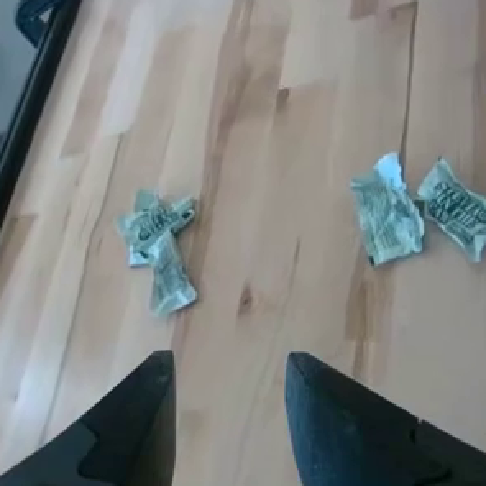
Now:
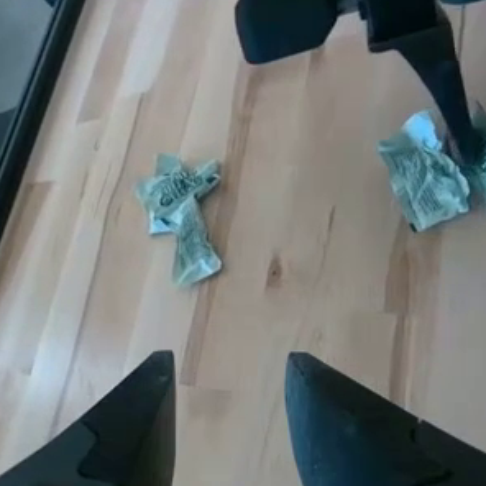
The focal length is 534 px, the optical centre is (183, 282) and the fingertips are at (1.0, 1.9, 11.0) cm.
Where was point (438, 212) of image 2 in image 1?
[395, 248]
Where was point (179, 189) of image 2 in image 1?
[157, 224]
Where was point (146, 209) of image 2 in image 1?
[126, 242]
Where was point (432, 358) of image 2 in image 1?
[387, 379]
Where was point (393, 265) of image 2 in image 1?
[352, 295]
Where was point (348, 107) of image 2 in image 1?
[312, 148]
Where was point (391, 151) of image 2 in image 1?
[362, 187]
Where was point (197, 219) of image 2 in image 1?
[174, 252]
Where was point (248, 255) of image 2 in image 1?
[221, 286]
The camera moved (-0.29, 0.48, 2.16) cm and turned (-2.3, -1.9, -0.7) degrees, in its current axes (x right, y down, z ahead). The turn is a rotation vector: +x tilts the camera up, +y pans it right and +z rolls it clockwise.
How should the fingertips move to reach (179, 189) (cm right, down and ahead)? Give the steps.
Match in image 1: (157, 224)
Lens distortion: small
Without the rotation = (157, 224) rotated by (2.3, 1.9, 0.7) degrees = (175, 202)
Shift in y = 202 - 189 = 13 px
Pixels from centre = 202 - 282 = -80 px
Depth = (focal length · move down - pixels from centre · move ahead) / shift = (534 · 0.48 - (-80) · 2.16) / 13 = (256.32 - (-172.8)) / 13 = 429.12 / 13 = 33.0 cm
Right of the camera = (x - centre x) · depth / focal length = (179 - 183) · 33.0 / 534 = -0.2 cm
Down from the camera = (y - centre y) · depth / focal length = (189 - 282) · 33.0 / 534 = -5.7 cm
From the fingertips = (right, down, depth) - fingertips = (-0.2, -5.7, 33.0) - (1.0, 1.9, 11.0) = (-1.2, -7.6, 22.0) cm
Between the fingers? no
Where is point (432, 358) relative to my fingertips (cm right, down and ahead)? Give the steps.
Match in image 1: (387, 379)
Lens distortion: small
Without the rotation = (387, 379) rotated by (2.3, 1.9, 0.7) degrees = (405, 361)
Shift in x = 405 - 432 = -27 px
Pixels from centre = 405 - 183 = 222 px
Depth = (focal length · move right - pixels from centre · move ahead) / shift = (534 · (-0.29) - 222 · 2.16) / (-27) = (-154.86 - 479.52) / (-27) = -634.38 / (-27) = 23.5 cm
Right of the camera = (x - centre x) · depth / focal length = (432 - 183) · 23.5 / 534 = 11.0 cm
Down from the camera = (y - centre y) · depth / focal length = (358 - 282) · 23.5 / 534 = 3.3 cm
From the fingertips = (right, down, depth) - fingertips = (11.0, 3.3, 23.5) - (1.0, 1.9, 11.0) = (10.0, 1.4, 12.5) cm
Between the fingers? no
